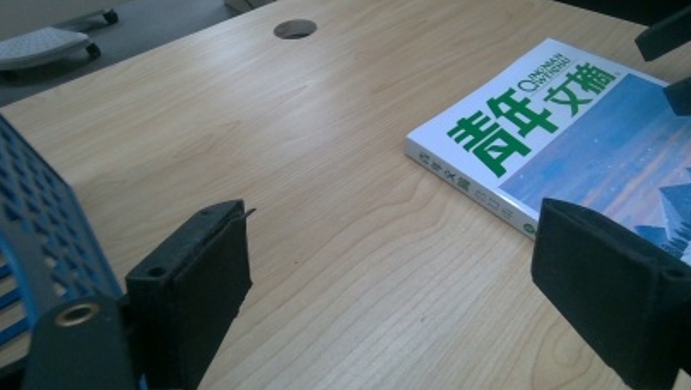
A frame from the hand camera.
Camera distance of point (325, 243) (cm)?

It's 23.0 cm away.

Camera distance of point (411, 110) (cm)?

It's 31.1 cm away.

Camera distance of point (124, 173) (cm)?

It's 28.6 cm away.

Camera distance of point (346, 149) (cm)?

It's 28.5 cm away.

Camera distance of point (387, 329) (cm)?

It's 19.2 cm away.

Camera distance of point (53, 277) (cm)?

It's 14.5 cm away.

